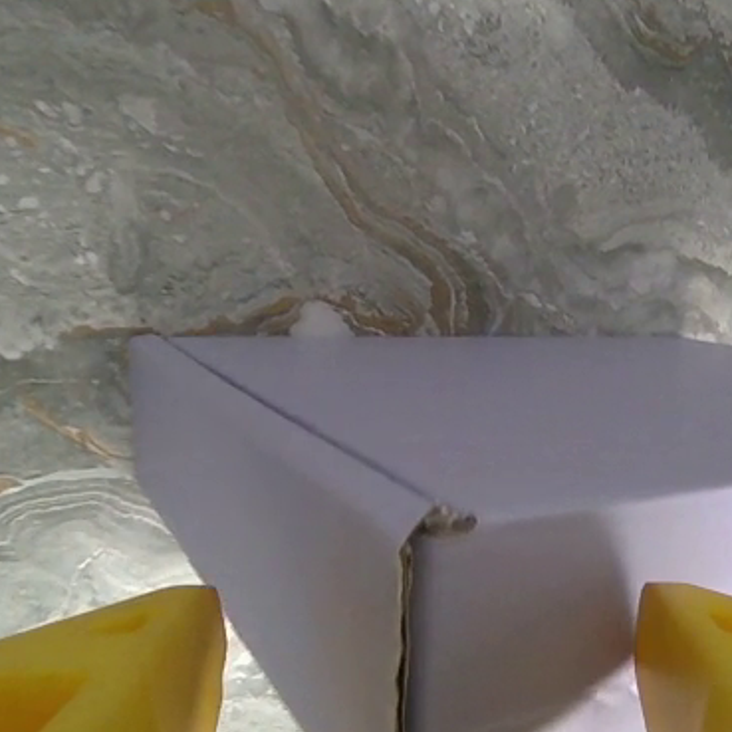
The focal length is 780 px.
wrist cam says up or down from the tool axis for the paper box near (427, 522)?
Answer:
up
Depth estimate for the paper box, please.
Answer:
about 81 millimetres
